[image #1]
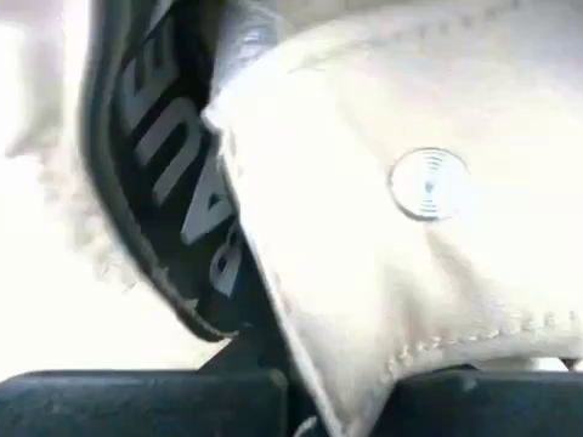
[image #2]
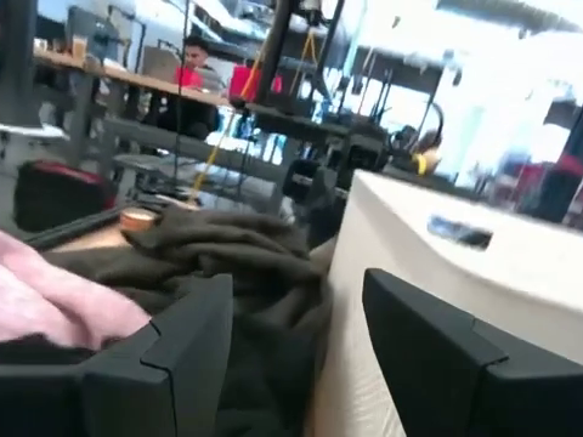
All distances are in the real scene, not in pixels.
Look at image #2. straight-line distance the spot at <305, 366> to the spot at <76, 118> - 3262 mm
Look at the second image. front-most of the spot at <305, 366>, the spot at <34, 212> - The spot at <305, 366>
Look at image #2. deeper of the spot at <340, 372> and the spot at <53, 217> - The spot at <53, 217>
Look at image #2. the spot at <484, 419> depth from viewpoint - 60 mm
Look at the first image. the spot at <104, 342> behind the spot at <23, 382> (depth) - 138 mm
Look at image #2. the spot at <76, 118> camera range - 2948 mm
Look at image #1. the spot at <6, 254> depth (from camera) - 175 mm
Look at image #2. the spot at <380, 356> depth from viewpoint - 95 mm
